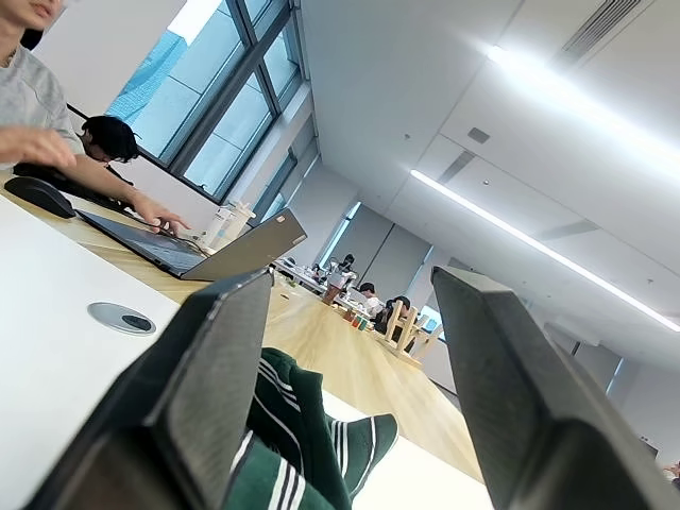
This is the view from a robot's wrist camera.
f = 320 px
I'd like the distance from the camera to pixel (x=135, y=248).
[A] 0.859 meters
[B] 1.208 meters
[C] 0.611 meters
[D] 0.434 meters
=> [C] 0.611 meters
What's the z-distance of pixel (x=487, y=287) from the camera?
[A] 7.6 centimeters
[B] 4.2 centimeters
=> [A] 7.6 centimeters
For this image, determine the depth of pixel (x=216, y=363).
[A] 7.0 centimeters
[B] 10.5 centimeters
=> [A] 7.0 centimeters
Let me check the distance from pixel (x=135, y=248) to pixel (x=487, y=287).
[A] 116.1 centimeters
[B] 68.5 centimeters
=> [B] 68.5 centimeters
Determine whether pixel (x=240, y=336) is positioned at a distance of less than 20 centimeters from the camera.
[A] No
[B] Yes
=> [B] Yes
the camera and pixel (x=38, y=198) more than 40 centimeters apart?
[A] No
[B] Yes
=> [B] Yes
